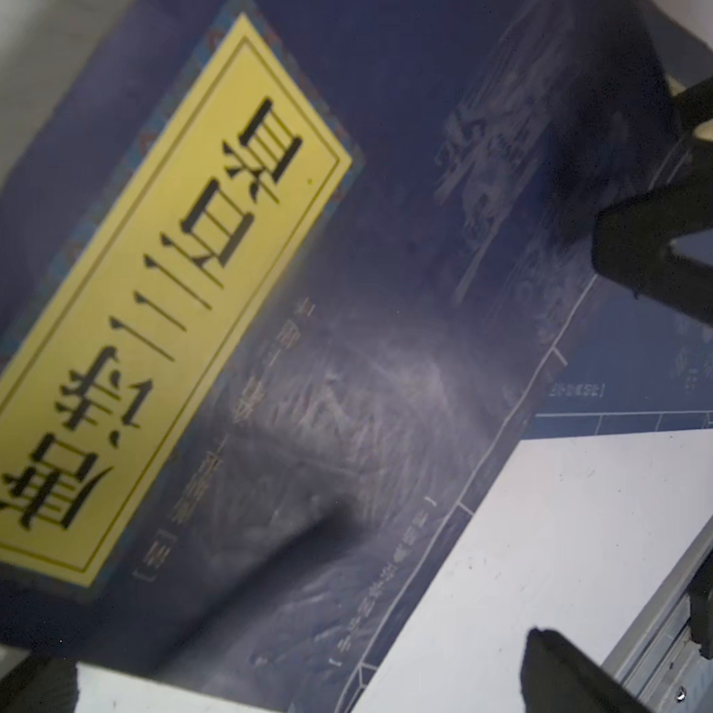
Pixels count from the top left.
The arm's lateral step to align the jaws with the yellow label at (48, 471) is 4.2 centimetres to the left.
